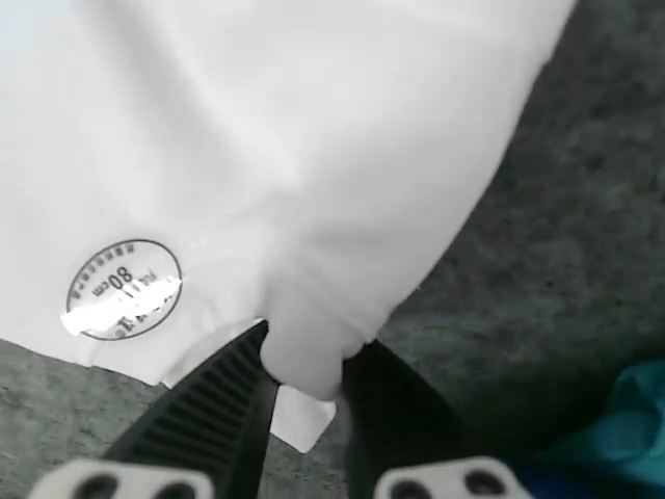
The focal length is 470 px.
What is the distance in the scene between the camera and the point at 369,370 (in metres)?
0.108

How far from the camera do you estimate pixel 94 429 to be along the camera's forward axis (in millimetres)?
186

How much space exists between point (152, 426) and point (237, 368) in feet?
0.074

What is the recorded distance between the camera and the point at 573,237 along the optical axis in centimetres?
10.4

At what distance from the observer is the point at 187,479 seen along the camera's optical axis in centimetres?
7.3

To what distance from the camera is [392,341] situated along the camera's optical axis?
132 mm

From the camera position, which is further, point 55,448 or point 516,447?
point 55,448

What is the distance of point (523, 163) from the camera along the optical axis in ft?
0.312

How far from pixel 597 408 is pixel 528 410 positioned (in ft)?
0.063

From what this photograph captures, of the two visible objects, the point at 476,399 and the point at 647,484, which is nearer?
the point at 647,484

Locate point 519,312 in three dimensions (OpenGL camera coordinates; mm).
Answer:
(45, -16, -119)

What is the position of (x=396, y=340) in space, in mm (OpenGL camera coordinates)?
(15, -25, -131)

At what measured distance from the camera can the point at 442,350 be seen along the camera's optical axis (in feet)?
0.433

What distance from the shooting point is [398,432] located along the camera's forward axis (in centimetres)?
8.9

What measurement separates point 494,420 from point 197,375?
9.6cm

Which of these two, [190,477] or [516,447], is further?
[516,447]

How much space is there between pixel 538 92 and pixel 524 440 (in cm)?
11.5
